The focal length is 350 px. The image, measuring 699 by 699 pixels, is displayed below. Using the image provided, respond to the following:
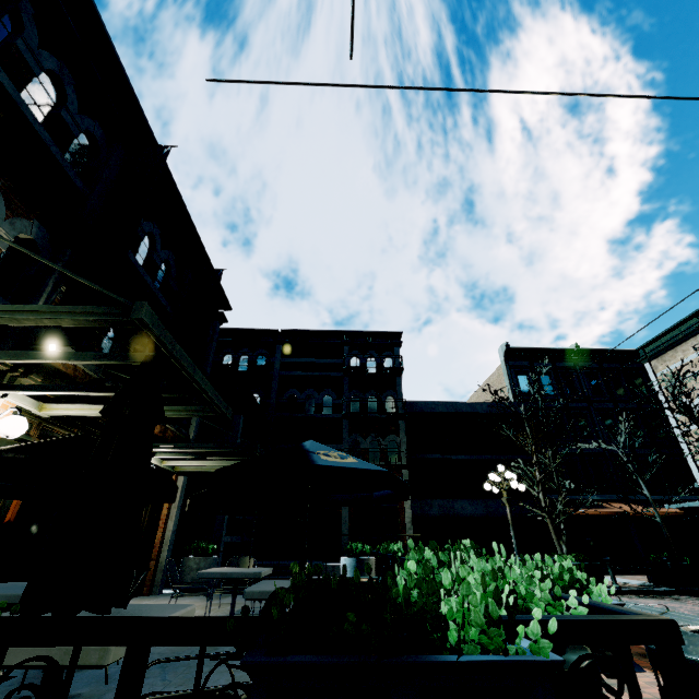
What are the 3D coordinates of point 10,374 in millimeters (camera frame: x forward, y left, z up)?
(5023, 4874, -353)

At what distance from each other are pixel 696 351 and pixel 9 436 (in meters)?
24.9

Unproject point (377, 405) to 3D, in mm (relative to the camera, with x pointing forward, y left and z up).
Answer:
(17859, -1423, -2874)

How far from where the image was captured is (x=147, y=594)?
9234 mm

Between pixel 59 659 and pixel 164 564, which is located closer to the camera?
pixel 59 659

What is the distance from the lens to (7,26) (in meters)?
5.29

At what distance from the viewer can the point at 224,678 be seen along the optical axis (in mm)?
3713

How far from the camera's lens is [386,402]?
19625mm

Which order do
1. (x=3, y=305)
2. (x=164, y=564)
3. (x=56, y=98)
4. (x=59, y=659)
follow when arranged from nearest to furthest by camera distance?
(x=59, y=659) < (x=3, y=305) < (x=56, y=98) < (x=164, y=564)

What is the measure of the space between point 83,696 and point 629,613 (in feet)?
15.2

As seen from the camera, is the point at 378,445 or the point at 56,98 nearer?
the point at 56,98

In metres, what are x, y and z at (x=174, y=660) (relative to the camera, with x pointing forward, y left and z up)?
(2.37, 1.19, -2.10)

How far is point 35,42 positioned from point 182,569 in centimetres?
1209

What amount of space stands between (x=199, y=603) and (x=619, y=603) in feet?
30.2

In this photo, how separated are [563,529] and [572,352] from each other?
16173 millimetres

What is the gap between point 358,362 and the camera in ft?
68.2

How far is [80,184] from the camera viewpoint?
648 centimetres

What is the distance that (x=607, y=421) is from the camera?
23.0 meters

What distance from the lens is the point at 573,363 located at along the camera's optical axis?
2483cm

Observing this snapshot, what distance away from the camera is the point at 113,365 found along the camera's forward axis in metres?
7.64

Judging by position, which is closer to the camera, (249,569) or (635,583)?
(249,569)

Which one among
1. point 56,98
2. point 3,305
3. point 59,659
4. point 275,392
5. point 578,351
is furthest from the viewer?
point 578,351

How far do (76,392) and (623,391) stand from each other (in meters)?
29.8
